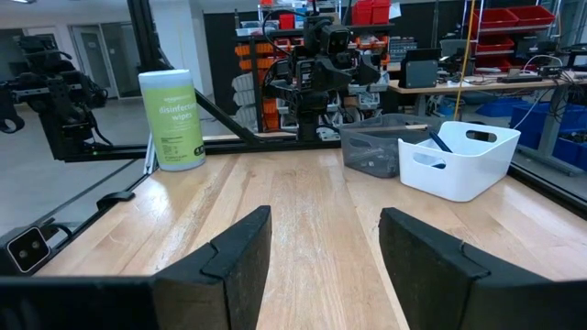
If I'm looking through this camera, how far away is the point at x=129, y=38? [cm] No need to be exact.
roughly 491 centimetres
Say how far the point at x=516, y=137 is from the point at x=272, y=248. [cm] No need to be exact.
roughly 46 centimetres
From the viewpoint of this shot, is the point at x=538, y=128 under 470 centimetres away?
yes
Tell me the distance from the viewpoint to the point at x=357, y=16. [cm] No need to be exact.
roughly 237 centimetres
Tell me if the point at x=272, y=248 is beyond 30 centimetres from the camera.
yes
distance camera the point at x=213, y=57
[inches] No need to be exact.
roughly 160 inches
